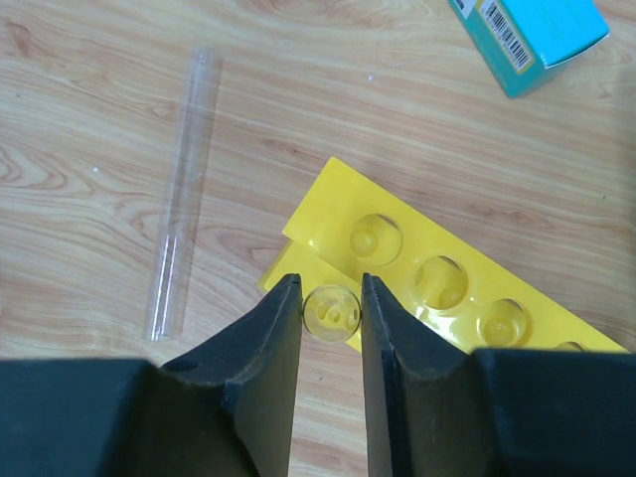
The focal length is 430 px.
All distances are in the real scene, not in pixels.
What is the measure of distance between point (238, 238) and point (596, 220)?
0.736ft

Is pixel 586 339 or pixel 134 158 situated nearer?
pixel 586 339

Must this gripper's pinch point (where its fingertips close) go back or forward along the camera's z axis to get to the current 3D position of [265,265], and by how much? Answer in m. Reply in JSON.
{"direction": "forward", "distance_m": 0.117}

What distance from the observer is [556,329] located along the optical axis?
0.17m

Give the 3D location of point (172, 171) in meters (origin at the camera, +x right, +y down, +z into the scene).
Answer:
(-0.091, -0.042, 0.269)

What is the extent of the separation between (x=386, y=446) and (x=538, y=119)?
0.25 m

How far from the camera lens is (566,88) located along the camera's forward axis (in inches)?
10.38

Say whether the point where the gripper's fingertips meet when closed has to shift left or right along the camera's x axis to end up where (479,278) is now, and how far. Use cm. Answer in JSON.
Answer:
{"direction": "right", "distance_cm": 6.8}

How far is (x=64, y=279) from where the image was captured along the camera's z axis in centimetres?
26.9

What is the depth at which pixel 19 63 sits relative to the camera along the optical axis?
0.27 m

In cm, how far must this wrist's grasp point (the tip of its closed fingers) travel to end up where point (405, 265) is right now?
4.5

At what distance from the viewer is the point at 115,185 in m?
0.27

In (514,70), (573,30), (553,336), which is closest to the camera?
(553,336)

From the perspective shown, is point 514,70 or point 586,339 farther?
point 514,70

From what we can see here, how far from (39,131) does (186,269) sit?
0.13 meters

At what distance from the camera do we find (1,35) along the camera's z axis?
0.899 feet

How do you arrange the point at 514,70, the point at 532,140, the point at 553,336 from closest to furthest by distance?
1. the point at 553,336
2. the point at 514,70
3. the point at 532,140

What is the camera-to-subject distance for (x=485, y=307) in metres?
0.17

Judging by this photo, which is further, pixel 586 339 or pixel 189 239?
pixel 189 239

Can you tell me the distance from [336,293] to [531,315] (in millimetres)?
90

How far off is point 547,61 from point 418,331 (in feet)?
0.63

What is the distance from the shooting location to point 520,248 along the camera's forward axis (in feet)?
0.86

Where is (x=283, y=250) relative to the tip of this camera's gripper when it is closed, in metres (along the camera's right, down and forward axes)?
(-0.019, -0.010, 0.108)

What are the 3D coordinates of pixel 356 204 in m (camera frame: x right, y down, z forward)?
(0.016, -0.014, 0.175)

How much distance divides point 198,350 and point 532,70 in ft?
0.76

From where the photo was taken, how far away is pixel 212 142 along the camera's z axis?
269 mm

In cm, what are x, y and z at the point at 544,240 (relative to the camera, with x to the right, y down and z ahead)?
(14.1, 0.2, 26.2)
